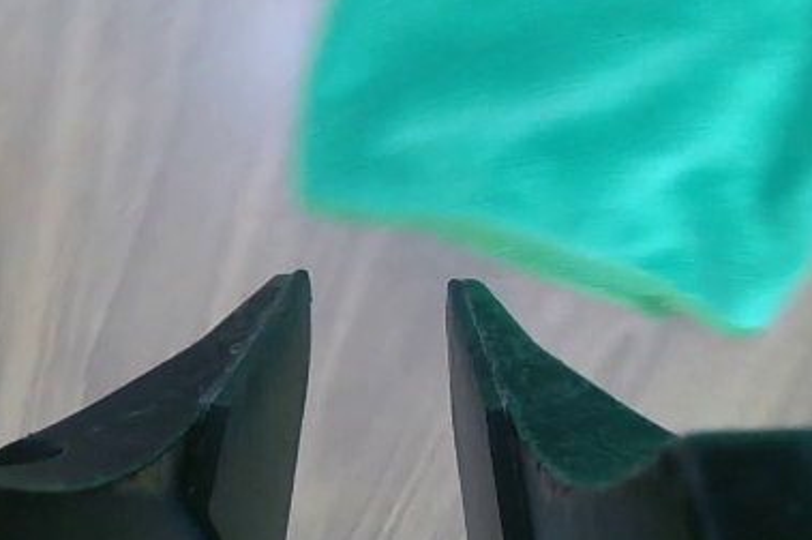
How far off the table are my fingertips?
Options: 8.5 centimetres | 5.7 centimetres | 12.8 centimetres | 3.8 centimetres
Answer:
8.5 centimetres
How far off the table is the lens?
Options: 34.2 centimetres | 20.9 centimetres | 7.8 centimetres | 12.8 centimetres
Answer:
20.9 centimetres
